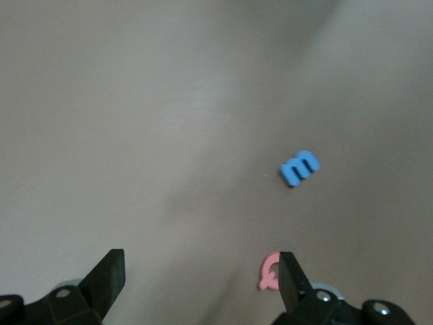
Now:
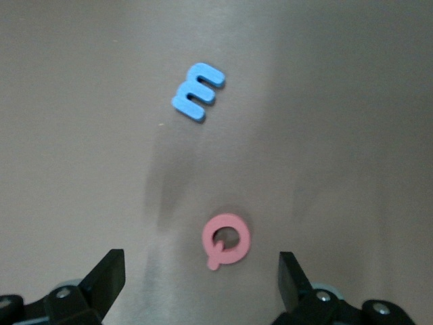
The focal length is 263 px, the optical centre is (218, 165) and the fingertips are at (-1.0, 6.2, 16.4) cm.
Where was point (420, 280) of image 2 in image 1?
out of view
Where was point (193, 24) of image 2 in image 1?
[312, 125]
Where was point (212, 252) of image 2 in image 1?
[267, 277]
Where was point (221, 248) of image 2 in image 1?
[273, 276]
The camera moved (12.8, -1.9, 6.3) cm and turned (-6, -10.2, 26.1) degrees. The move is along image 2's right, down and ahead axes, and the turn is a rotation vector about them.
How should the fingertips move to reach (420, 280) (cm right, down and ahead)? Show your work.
Same point in image 1: out of view, so can't triangulate
Estimated depth ≈ 17.2 cm
Right of the camera = (x − centre x) × depth ÷ focal length = (420 − 218) × 17.2 ÷ 263 = 13.2 cm
Down from the camera = (y − centre y) × depth ÷ focal length = (280 − 165) × 17.2 ÷ 263 = 7.5 cm
Offset = (right, down, depth) − fingertips = (13.2, 7.5, 17.2) − (-1.0, 6.2, 16.4) = (14.2, 1.3, 0.8) cm
Would closing now pinch that exact spot? no
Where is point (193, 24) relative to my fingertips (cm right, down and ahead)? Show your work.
Same point in image 1: (312, 125)
Lens distortion: small
With the camera's turn undone = (312, 125) rotated by (6, 10.2, -26.1) degrees = (333, 40)
Parallax in x = 333 − 193 = 140 px
Pixels from centre = 333 − 218 = 115 px
Depth = (focal length × move right − pixels from centre × move ahead) ÷ parallax = (263 × 12.8 − 115 × 6.3) ÷ 140 = (3366.4 − 724.5) ÷ 140 = 2641.9 ÷ 140 = 18.9 cm
Right of the camera = (x − centre x) × depth ÷ focal length = (193 − 218) × 18.9 ÷ 263 = -1.8 cm
Down from the camera = (y − centre y) × depth ÷ focal length = (24 − 165) × 18.9 ÷ 263 = -10.1 cm
Offset = (right, down, depth) − fingertips = (-1.8, -10.1, 18.9) − (-1.0, 6.2, 16.4) = (-0.8, -16.3, 2.5) cm
Would closing now pinch that exact spot? no
